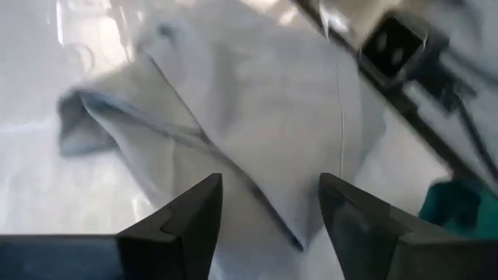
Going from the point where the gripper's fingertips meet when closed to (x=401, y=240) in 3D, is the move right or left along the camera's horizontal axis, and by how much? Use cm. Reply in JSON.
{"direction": "right", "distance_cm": 2.5}

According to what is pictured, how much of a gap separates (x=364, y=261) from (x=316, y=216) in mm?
52

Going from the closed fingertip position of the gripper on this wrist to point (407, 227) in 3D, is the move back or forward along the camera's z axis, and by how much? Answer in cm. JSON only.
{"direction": "back", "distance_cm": 4.8}

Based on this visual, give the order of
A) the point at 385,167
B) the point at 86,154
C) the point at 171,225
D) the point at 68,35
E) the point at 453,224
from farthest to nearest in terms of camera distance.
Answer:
the point at 68,35, the point at 385,167, the point at 86,154, the point at 453,224, the point at 171,225

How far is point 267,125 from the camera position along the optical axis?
14.5 centimetres

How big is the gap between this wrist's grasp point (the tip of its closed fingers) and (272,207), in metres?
0.020

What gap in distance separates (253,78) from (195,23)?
0.058 m

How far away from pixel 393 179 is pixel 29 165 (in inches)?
8.15

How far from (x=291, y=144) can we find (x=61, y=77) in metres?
0.158

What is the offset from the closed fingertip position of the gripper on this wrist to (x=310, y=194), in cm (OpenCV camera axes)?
(2.0, 0.8, 1.9)

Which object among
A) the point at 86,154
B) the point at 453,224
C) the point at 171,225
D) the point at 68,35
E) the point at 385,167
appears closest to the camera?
the point at 171,225

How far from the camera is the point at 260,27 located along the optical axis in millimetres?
184

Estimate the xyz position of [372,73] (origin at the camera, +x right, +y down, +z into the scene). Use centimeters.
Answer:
(10.3, -5.8, 21.2)

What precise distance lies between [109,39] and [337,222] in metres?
0.207

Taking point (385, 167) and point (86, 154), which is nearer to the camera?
point (86, 154)

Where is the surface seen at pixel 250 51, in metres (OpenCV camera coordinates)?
(0.000, -0.064, 0.174)

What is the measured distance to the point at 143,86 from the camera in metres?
0.145

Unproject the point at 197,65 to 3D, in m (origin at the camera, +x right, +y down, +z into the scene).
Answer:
(-0.034, -0.048, 0.158)

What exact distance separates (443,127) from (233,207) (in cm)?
18.2

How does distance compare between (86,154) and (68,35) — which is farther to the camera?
(68,35)

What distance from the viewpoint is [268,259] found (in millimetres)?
114

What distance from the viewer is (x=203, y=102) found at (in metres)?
0.145

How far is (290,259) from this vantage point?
0.382 feet

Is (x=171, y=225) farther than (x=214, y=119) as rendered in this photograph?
No

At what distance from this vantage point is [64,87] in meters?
0.161

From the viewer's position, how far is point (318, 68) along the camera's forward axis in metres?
0.173

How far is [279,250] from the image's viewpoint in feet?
0.384
